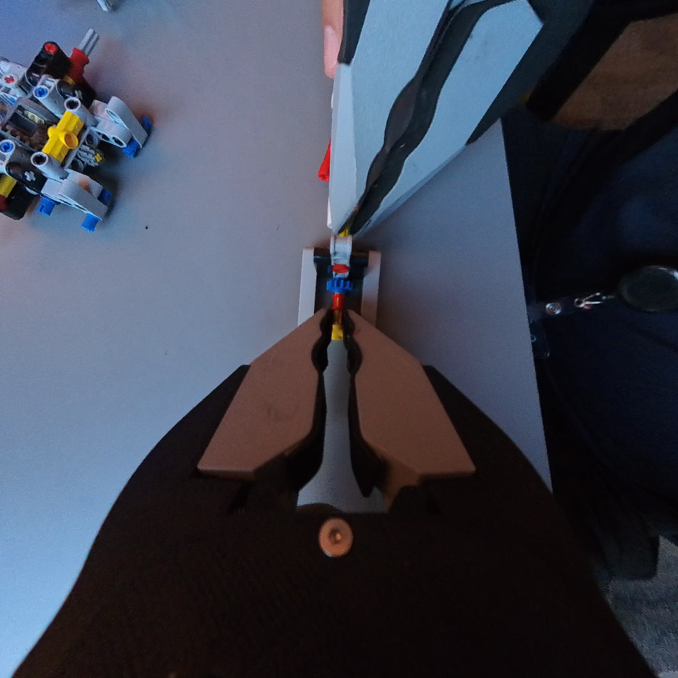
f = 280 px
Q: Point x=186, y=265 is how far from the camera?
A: 15.4 cm
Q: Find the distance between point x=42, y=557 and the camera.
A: 13.6 cm
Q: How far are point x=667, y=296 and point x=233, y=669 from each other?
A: 24.2 cm
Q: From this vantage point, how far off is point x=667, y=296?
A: 16.0 cm
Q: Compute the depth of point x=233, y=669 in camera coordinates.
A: 3.7 cm
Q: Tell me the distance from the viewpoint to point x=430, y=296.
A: 15.5 cm
